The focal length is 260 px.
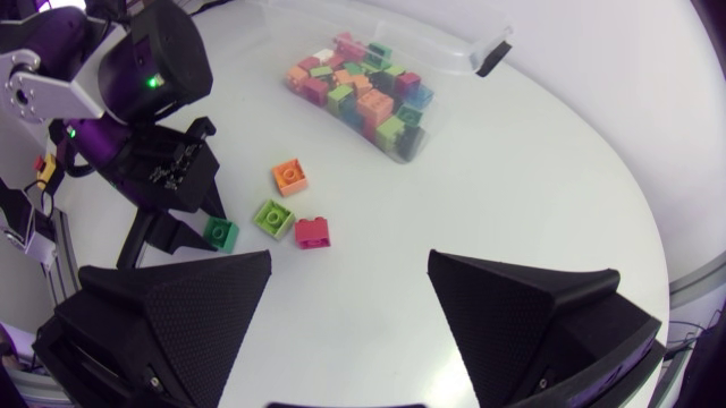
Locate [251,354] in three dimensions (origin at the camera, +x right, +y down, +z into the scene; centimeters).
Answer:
(-10.2, 16.5, 20.8)

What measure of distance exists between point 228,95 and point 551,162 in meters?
0.550

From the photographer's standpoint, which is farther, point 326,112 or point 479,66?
point 326,112

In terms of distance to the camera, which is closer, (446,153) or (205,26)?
(446,153)

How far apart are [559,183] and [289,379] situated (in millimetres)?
449

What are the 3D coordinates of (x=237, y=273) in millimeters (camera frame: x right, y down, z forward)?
(-36, 26, 72)

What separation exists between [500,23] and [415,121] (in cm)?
17.4

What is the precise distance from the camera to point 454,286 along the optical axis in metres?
0.083

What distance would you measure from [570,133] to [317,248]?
51.0 centimetres

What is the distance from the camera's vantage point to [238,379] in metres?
0.193

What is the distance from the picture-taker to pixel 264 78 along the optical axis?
1.308 feet

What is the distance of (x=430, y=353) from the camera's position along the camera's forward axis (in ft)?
0.698

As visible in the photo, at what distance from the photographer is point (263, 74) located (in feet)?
1.332

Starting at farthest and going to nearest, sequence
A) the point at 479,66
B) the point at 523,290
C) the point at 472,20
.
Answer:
the point at 472,20 > the point at 479,66 > the point at 523,290

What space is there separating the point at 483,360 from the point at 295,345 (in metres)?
0.210

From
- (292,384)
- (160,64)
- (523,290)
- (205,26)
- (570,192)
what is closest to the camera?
(523,290)

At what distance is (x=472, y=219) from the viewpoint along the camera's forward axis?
28.2 cm

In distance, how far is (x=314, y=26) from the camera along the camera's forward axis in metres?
0.225

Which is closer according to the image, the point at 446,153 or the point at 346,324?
the point at 346,324

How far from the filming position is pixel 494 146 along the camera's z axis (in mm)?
337

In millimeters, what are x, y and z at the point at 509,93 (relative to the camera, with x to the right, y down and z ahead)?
(302, -188, 404)

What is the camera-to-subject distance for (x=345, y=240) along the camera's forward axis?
0.886 feet

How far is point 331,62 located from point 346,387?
337mm
